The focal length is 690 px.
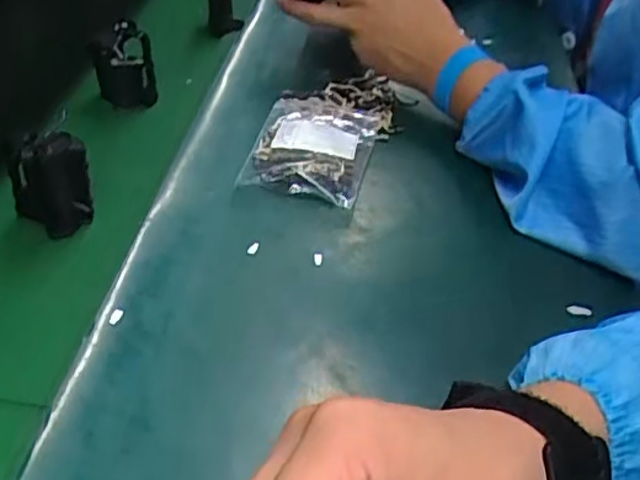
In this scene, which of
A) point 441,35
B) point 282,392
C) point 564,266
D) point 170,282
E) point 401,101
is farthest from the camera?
point 441,35

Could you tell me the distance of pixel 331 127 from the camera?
59.8cm

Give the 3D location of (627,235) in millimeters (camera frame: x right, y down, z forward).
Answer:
(214, -3, 485)

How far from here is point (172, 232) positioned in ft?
1.600

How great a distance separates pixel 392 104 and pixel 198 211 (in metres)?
0.224

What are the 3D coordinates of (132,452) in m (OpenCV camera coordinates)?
(-0.100, 0.113, 0.364)

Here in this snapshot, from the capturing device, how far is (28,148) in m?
0.469

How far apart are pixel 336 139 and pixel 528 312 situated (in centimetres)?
21.2

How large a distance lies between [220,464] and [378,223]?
0.762 ft

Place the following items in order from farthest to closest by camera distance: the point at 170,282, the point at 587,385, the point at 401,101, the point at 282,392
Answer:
the point at 401,101
the point at 170,282
the point at 282,392
the point at 587,385

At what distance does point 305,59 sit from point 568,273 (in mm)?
316

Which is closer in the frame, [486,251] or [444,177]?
[486,251]

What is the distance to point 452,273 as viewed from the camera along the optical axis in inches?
19.97

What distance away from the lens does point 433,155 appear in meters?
0.595

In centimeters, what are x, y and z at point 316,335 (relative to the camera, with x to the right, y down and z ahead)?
(-0.2, 6.1, 44.1)

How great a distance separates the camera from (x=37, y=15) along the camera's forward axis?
939 mm

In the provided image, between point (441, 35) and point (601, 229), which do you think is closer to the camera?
point (601, 229)

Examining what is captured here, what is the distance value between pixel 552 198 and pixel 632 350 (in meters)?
0.201

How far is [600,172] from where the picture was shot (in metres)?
0.490

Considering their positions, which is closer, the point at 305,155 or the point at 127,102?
the point at 305,155

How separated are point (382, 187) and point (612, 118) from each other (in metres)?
0.176

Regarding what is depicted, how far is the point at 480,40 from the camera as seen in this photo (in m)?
0.744

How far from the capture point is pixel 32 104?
1.105 meters
